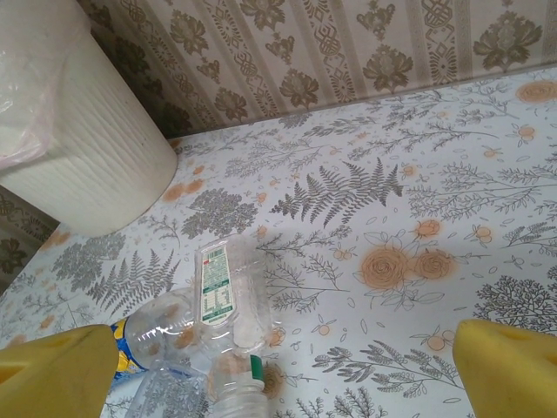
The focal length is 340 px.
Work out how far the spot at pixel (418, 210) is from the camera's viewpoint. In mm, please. approximately 333 mm
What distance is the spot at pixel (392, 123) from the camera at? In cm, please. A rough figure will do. approximately 43 cm
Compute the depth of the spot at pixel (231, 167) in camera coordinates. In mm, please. approximately 526 mm
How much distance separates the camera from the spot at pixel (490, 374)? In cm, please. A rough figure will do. approximately 8 cm
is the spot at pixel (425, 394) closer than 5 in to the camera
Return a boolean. false
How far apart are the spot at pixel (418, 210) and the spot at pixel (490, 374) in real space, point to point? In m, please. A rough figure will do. approximately 0.27 m
